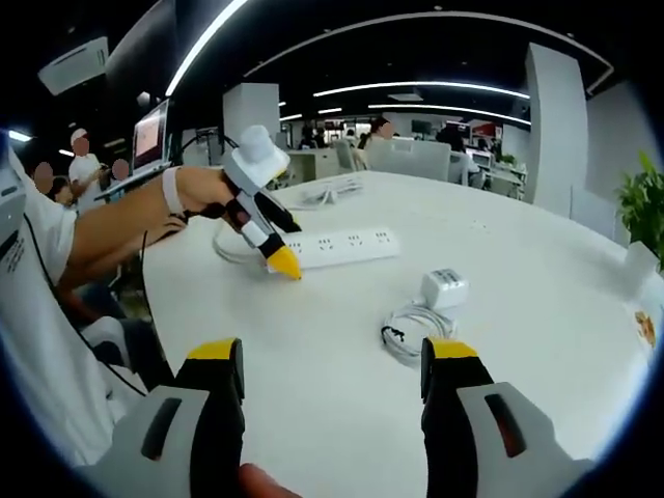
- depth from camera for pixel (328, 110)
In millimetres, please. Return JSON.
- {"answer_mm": 4593}
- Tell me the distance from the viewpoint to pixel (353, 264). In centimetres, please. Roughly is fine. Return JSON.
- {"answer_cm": 32}
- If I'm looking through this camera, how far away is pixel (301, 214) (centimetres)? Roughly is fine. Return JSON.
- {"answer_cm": 53}
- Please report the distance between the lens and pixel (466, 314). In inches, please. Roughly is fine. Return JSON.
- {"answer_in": 8}
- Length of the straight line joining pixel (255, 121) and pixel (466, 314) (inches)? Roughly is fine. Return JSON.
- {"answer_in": 185}
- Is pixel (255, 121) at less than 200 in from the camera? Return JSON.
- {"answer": true}
